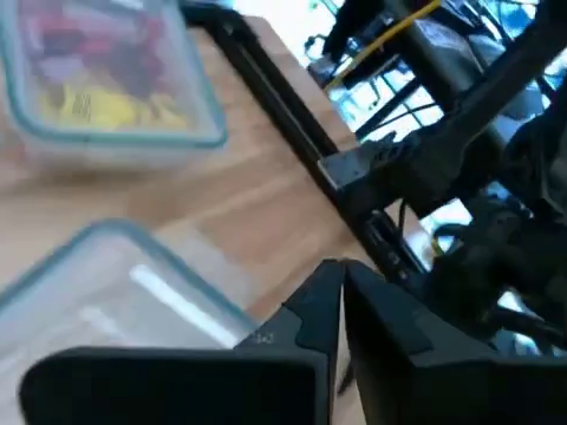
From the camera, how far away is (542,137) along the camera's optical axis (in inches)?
12.11

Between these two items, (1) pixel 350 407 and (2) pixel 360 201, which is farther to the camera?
(2) pixel 360 201

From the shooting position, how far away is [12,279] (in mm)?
298

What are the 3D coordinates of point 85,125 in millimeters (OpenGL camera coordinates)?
(-159, 70, -316)

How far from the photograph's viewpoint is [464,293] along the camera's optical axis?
29.7 centimetres

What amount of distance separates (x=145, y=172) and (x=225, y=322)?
0.180 metres

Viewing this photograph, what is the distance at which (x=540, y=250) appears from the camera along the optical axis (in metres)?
0.263

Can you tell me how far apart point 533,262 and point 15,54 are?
0.423m

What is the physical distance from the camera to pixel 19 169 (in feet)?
1.125

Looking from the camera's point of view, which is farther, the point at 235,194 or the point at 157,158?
the point at 235,194

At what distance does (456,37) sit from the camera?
85.2 cm

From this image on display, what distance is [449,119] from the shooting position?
454mm

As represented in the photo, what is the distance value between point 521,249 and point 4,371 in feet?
1.240

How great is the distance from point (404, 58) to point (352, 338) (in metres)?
0.796

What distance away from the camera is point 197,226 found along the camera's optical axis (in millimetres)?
421

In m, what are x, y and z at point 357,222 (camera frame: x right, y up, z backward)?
(0.110, -0.015, -0.562)

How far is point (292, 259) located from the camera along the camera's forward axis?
1.555ft

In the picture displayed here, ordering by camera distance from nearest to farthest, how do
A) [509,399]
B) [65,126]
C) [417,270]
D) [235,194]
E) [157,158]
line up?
[509,399] → [65,126] → [157,158] → [235,194] → [417,270]

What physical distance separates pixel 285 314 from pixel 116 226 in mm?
334

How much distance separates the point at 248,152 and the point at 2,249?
303 mm

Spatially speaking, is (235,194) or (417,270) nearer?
(235,194)

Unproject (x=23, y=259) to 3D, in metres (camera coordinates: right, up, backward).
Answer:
(-0.205, -0.037, -0.309)

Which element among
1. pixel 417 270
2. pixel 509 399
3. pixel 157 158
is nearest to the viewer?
pixel 509 399
